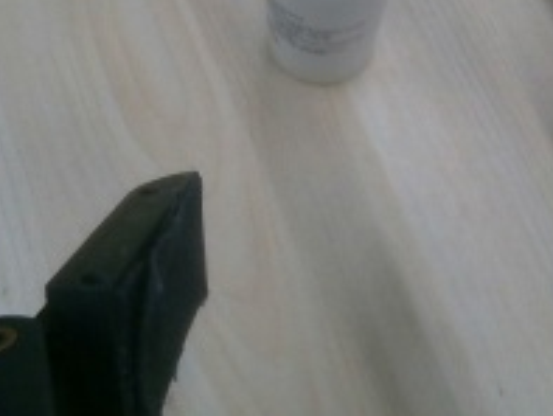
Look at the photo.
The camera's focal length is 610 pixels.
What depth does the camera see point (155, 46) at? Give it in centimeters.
It's roughly 17.6cm from the lens.

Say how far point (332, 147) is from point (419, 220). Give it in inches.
Somewhere around 1.2in.

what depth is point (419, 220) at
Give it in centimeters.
Somewhere near 16.4cm.

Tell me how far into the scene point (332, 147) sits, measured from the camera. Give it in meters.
The depth is 0.169m.

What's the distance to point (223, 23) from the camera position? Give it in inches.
About 7.0in from the camera.

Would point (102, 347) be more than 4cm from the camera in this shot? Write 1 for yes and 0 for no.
1

